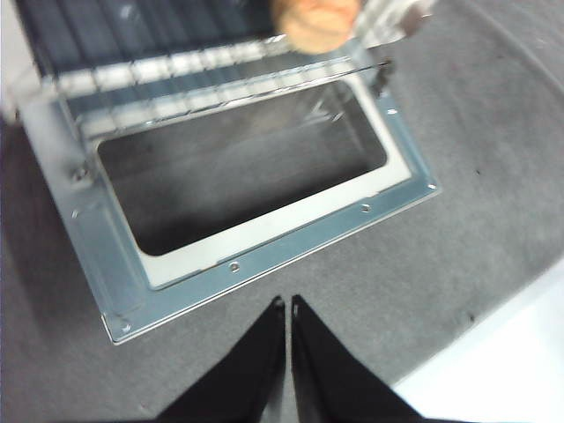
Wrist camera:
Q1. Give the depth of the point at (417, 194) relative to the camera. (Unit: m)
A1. 0.358

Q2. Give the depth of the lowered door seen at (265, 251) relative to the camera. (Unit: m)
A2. 0.287

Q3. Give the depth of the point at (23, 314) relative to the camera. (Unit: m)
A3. 0.259

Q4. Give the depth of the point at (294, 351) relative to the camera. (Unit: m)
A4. 0.100

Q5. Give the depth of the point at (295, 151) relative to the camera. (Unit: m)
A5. 0.371

